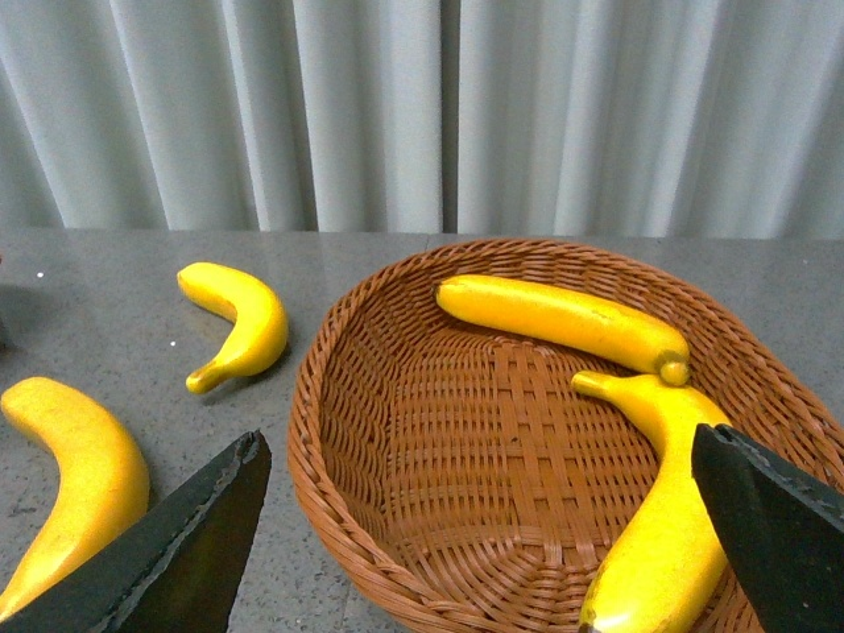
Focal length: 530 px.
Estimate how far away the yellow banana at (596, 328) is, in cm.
35.8
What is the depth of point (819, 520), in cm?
7.3
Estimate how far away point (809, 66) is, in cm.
52.5
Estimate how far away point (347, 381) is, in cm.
30.4
